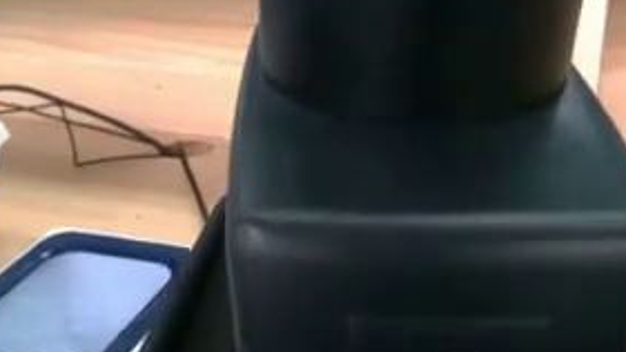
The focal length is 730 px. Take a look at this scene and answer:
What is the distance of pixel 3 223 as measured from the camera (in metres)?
0.54

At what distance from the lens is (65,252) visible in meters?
0.33

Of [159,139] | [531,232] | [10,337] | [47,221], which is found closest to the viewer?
[531,232]

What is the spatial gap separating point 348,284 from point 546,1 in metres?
0.03

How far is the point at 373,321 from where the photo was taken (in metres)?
0.06

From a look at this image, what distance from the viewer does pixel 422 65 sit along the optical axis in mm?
65

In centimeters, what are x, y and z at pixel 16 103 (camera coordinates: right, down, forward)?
(-30.4, -7.2, 77.0)

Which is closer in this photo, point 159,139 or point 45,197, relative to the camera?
point 45,197

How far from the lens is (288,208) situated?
2.31 inches

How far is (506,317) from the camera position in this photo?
2.32 inches

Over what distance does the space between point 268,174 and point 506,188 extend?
20 millimetres

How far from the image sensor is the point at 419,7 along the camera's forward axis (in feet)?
0.20

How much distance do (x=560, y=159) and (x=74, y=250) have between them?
29.6 cm

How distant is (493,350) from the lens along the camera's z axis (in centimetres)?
6.1

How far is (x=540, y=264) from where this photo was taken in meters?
0.06

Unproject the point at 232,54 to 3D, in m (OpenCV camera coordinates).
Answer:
(-0.070, -0.105, 0.658)

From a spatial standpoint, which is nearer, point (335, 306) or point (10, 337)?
point (335, 306)

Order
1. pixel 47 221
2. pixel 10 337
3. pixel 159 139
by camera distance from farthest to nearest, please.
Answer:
pixel 159 139
pixel 47 221
pixel 10 337

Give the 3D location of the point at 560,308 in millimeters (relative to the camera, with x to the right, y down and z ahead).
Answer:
(20, 11, 59)

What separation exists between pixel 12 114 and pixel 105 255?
1.729 feet

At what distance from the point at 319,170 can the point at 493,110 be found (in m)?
0.02

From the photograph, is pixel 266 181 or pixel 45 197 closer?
pixel 266 181
